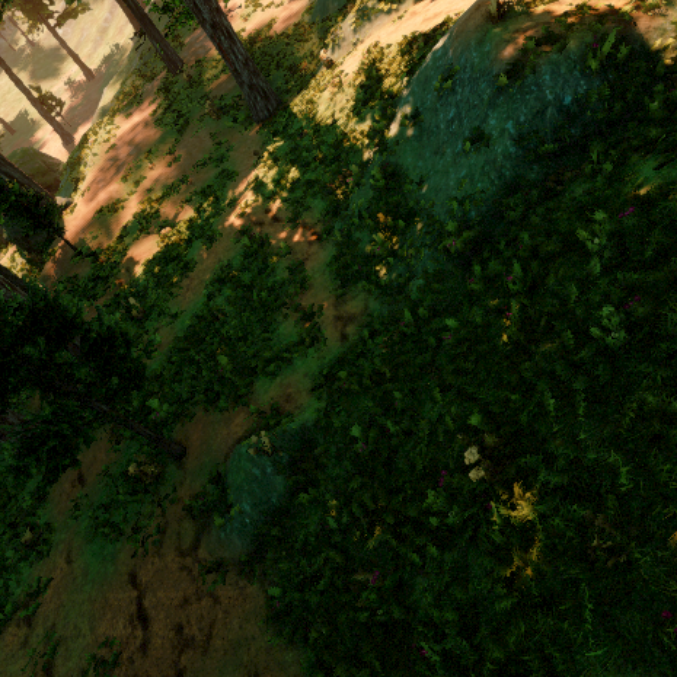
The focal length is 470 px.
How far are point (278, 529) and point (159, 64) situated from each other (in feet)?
99.4

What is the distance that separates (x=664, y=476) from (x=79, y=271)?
67.0 feet

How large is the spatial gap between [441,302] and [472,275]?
89 centimetres

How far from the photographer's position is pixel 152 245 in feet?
57.0

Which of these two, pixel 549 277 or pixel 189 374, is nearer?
pixel 549 277

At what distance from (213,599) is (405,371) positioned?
5303mm

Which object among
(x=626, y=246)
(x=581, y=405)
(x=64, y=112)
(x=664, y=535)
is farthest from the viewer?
(x=64, y=112)

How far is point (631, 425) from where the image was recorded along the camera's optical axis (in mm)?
3633

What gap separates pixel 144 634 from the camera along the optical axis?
8.13m

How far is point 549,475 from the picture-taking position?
442 cm

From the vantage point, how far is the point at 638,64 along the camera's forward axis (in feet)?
24.5

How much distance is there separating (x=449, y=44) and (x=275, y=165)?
23.0 feet

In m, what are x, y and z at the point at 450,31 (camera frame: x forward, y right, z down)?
(10.79, 2.49, -6.74)

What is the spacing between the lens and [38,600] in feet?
31.2

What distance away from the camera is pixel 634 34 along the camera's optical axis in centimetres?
754

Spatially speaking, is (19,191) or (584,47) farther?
(19,191)

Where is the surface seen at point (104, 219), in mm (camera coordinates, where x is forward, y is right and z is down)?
(20498, -9984, -5010)

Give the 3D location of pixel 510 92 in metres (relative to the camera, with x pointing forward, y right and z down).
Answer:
(8.09, 2.89, -4.09)

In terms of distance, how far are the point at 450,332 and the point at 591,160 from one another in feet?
11.5

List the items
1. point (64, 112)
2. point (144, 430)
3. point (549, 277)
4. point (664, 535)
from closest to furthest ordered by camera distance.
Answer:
point (664, 535) < point (549, 277) < point (144, 430) < point (64, 112)

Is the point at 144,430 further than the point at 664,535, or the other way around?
the point at 144,430

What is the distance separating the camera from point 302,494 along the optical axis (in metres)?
8.03

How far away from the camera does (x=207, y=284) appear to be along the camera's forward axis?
1382 centimetres
